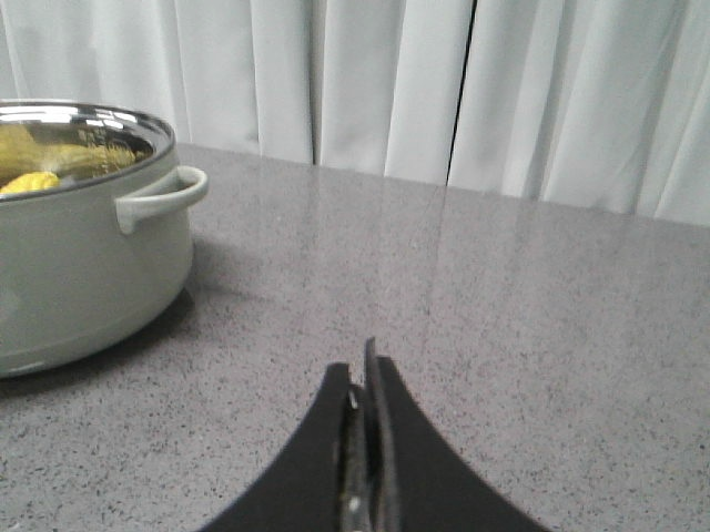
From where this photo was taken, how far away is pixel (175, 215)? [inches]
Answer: Approximately 15.8 in
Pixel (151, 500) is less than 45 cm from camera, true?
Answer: Yes
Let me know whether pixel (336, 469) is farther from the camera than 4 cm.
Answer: Yes
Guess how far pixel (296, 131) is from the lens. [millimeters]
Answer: Approximately 799 mm
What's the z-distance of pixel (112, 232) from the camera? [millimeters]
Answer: Approximately 350 mm
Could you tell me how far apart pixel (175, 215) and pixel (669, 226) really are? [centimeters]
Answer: Approximately 59.2 cm
